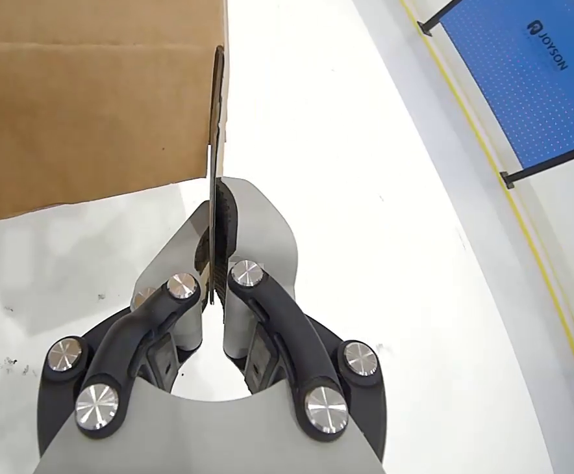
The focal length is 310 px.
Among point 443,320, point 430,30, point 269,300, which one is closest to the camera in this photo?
point 269,300

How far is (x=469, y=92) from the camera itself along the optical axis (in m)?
2.879

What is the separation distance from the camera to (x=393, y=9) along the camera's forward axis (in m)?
2.594

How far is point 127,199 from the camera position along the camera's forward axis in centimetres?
20.1

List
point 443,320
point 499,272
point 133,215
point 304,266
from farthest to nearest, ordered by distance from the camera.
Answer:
point 499,272
point 443,320
point 304,266
point 133,215

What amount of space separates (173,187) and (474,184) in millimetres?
2613

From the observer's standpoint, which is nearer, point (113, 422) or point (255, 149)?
point (113, 422)

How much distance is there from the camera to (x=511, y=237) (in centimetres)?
251.3

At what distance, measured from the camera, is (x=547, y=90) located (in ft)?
8.283

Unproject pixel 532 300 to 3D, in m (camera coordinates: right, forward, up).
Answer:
(1.656, 2.407, -0.426)

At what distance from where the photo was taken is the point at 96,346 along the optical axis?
0.072 m

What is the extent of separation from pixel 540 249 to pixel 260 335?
11.020 feet

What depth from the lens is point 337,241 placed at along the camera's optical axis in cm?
31.3

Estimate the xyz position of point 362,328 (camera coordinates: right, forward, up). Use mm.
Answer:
(62, 302, -80)

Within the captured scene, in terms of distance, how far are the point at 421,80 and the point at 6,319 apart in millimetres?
2857

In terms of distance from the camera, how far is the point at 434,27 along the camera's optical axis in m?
2.875

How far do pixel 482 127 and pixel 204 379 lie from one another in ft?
11.053

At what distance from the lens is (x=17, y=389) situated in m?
0.146

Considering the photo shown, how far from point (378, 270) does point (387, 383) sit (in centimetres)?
10.0

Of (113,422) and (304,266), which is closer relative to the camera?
(113,422)

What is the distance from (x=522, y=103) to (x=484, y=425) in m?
3.149

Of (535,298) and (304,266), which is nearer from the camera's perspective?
(304,266)

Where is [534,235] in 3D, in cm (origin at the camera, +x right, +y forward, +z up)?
(197.3, 279.3, 1.5)
